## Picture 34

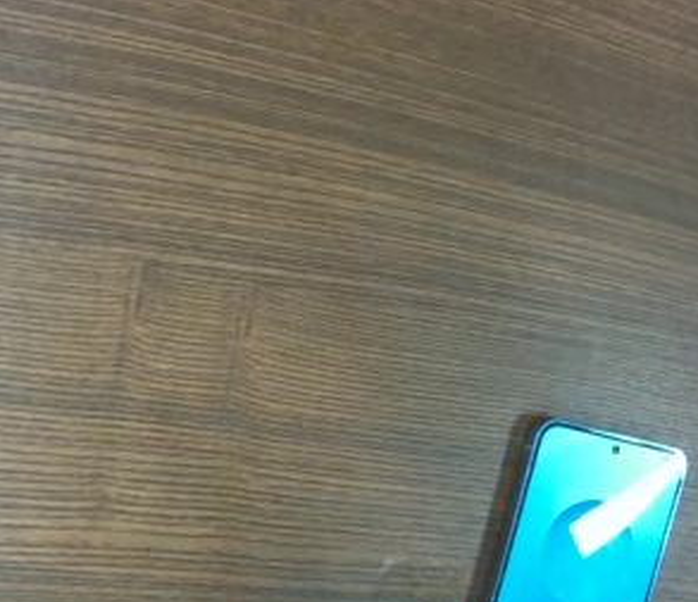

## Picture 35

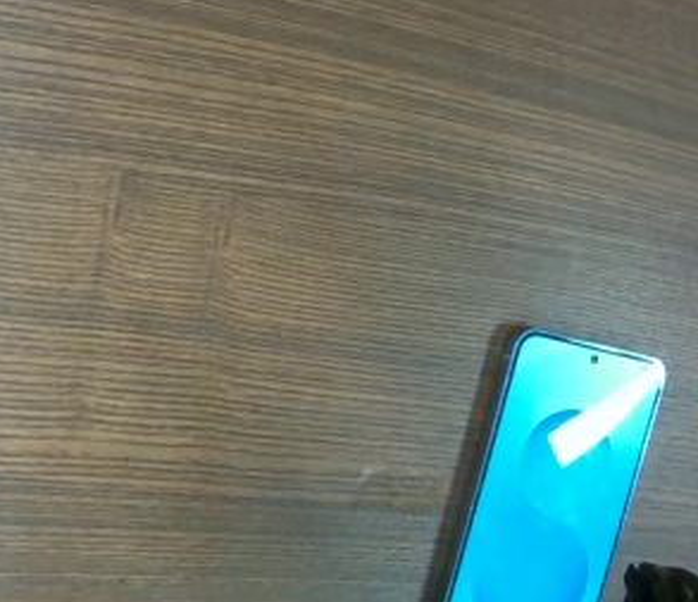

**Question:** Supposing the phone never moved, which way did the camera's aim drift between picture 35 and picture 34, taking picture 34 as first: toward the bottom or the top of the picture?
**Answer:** the bottom

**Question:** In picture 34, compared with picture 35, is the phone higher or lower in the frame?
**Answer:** lower

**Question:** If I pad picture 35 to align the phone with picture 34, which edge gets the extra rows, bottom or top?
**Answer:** top

